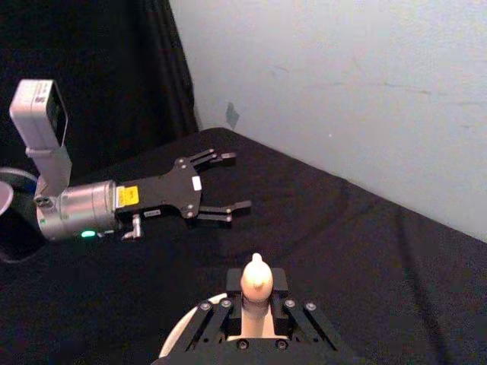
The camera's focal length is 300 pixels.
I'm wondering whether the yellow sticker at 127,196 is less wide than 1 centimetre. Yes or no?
No.

